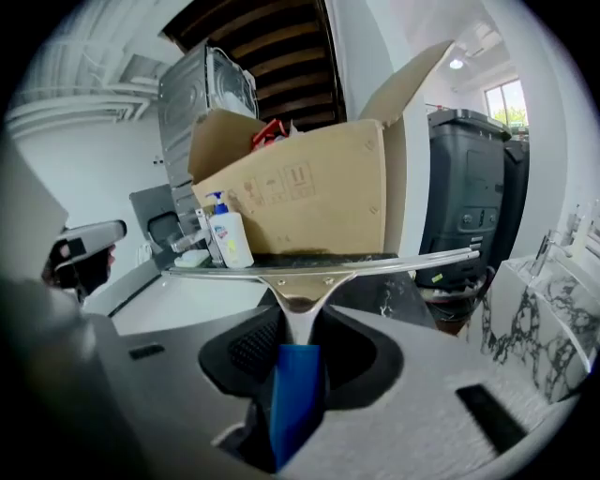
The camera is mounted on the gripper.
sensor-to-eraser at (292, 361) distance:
not found
bottle (x, y):
(229, 234)
countertop position in the image:
(375, 294)
